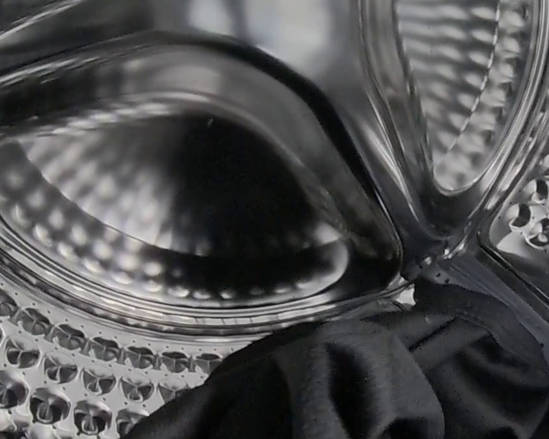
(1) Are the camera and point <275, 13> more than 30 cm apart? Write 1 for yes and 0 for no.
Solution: 0
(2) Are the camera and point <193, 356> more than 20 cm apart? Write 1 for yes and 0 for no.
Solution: 1
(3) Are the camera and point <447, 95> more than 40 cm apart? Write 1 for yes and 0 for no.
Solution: 0
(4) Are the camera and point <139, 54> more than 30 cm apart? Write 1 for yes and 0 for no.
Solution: 0
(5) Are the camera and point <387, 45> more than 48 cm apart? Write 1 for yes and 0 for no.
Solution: 0
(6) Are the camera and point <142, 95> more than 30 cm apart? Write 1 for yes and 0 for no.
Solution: 0
